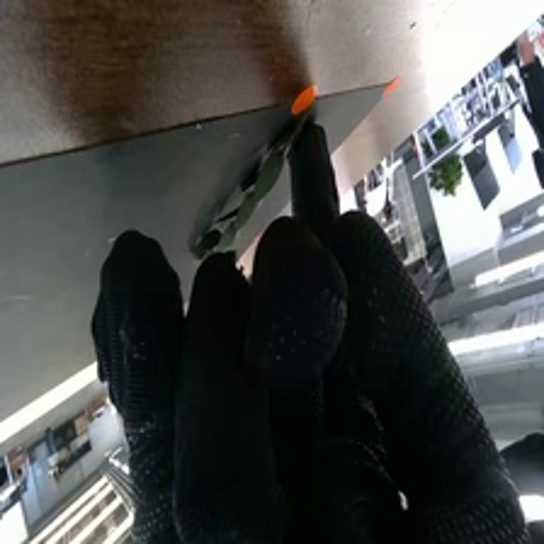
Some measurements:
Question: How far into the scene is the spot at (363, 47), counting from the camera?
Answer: about 0.121 m

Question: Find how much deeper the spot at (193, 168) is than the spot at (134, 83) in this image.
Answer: about 0.049 m

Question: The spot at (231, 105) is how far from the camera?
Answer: about 0.098 m

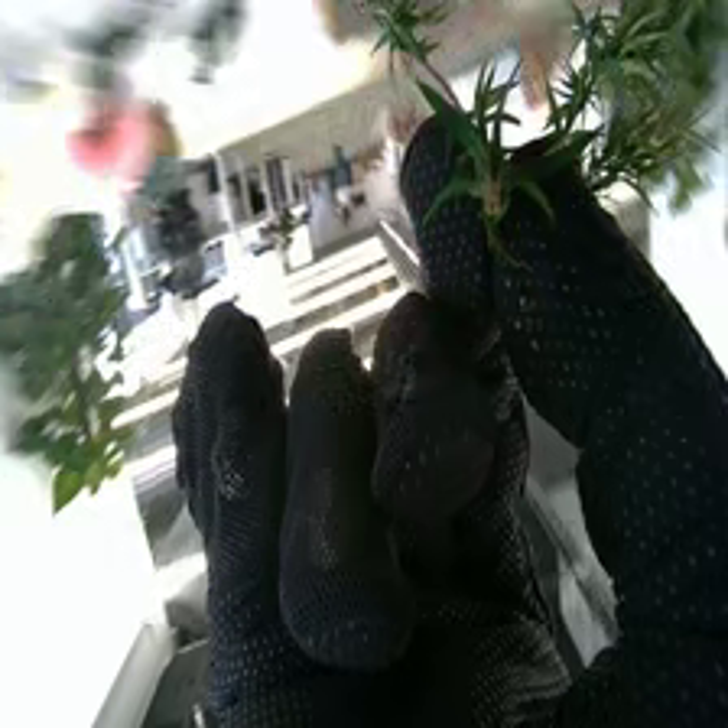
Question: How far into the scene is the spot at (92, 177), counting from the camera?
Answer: about 0.217 m

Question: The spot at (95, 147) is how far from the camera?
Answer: about 0.215 m

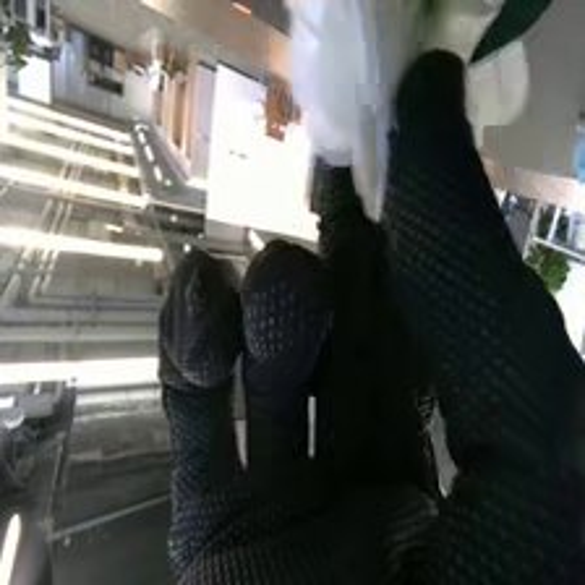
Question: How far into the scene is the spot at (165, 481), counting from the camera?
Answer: about 2.602 m

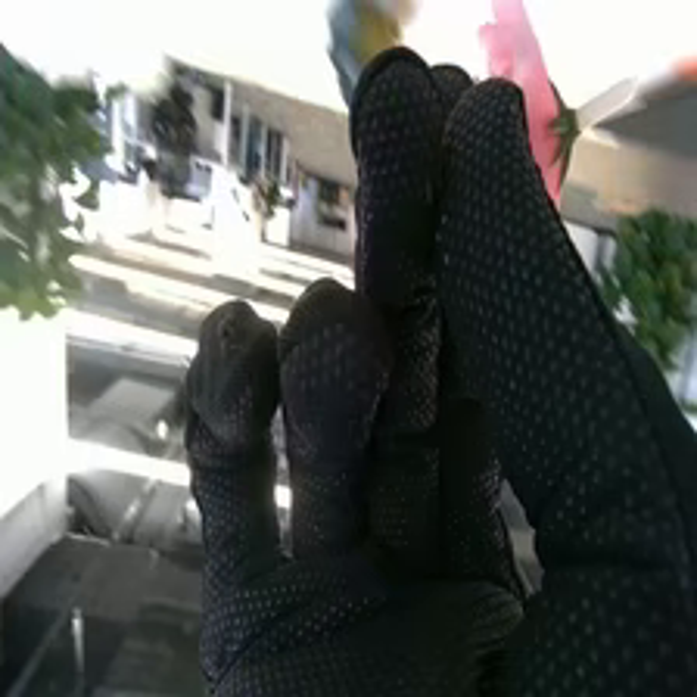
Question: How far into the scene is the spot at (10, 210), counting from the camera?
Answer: about 2.146 m

